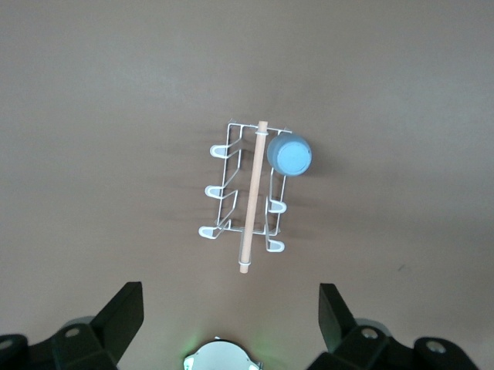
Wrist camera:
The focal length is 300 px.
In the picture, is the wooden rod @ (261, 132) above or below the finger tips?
Above.
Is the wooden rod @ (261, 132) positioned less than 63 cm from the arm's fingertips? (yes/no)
Yes.
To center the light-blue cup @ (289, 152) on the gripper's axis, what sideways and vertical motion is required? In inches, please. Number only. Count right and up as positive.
[2.8, 3.6]
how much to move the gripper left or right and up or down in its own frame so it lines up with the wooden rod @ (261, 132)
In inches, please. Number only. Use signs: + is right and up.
[1.1, 4.7]
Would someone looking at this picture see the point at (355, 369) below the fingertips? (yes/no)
Yes.
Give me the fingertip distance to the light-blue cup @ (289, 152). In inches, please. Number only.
13.1
